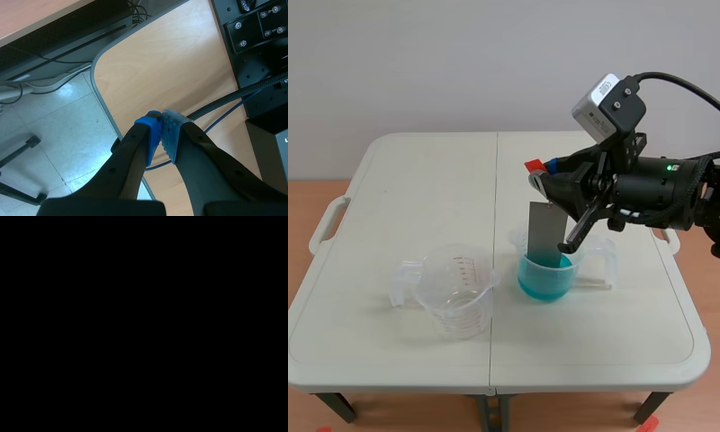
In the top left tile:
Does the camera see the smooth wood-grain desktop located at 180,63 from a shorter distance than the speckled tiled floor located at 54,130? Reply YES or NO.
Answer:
YES
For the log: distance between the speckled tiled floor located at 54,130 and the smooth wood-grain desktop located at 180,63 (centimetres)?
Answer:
about 100.9 cm
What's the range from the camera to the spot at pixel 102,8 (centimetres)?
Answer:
about 43.9 cm
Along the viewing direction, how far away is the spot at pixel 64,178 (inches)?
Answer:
about 46.0 in
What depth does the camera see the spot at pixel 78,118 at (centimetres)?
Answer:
about 107.8 cm
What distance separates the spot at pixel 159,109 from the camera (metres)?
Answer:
about 0.330 m
